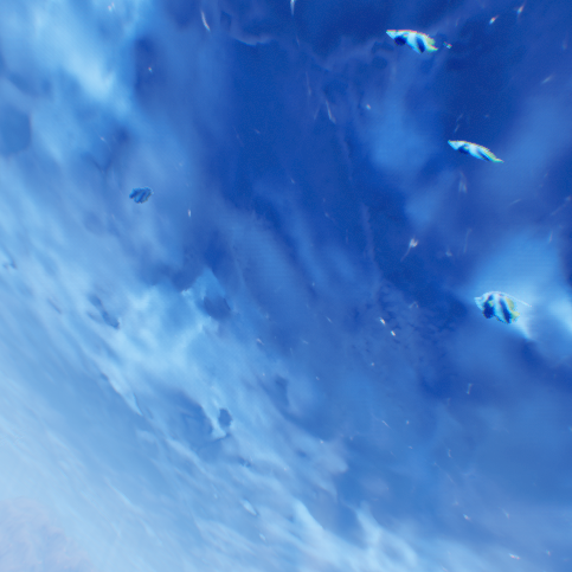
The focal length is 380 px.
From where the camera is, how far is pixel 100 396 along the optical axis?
59.2 feet

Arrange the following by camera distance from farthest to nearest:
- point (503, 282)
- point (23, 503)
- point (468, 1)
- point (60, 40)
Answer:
point (23, 503) → point (60, 40) → point (503, 282) → point (468, 1)

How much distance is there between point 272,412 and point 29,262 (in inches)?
437

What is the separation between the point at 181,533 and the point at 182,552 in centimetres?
401

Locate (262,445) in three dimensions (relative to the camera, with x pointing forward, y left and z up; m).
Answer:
(13.70, 0.91, -5.93)

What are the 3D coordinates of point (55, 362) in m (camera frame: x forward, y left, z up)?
(18.39, 11.94, -3.98)

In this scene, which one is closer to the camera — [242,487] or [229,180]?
[229,180]

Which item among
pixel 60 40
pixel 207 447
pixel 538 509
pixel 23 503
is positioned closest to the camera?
pixel 60 40

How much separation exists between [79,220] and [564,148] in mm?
11760

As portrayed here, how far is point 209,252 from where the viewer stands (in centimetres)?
980

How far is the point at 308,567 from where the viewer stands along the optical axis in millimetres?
17738

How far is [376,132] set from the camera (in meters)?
6.72

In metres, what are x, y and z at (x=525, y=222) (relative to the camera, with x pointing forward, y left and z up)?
(6.51, -3.80, 1.01)

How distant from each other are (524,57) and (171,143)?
6.52 meters

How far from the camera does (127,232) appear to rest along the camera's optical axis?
1075 centimetres

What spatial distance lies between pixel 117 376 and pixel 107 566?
51.2 meters

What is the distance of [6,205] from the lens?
12747mm

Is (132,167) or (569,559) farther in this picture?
(569,559)

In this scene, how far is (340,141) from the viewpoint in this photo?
7031mm

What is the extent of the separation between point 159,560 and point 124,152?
36.6 m

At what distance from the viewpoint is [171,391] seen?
1457cm

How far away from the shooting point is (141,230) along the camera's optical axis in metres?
10.4
